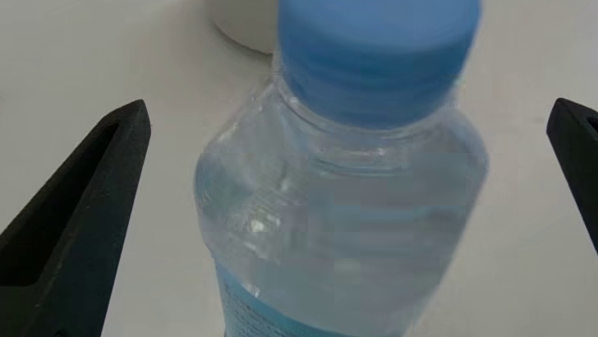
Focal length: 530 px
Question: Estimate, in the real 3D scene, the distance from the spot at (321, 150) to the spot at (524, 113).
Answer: 24.7 centimeters.

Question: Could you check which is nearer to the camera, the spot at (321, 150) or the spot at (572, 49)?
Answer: The spot at (321, 150).

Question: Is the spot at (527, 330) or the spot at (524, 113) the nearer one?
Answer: The spot at (527, 330).

